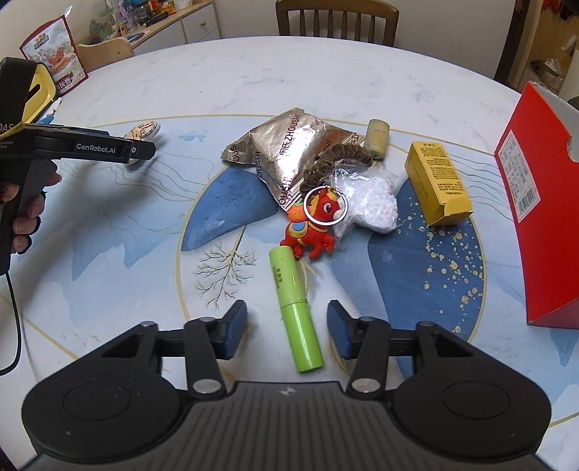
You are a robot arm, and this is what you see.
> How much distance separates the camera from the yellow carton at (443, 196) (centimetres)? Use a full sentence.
The depth of the yellow carton at (443, 196) is 17 cm.
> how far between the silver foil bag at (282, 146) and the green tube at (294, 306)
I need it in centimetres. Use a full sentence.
The segment joining the silver foil bag at (282, 146) and the green tube at (294, 306) has a length of 13 cm.
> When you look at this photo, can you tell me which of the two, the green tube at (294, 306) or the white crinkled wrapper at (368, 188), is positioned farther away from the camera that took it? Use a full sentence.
Of the pair the green tube at (294, 306) and the white crinkled wrapper at (368, 188), the one farther out is the white crinkled wrapper.
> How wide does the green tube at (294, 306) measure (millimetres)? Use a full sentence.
Edge to edge, the green tube at (294, 306) spans 17 mm.
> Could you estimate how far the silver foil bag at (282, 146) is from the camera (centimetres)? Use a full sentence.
The silver foil bag at (282, 146) sits 21 cm from the camera.
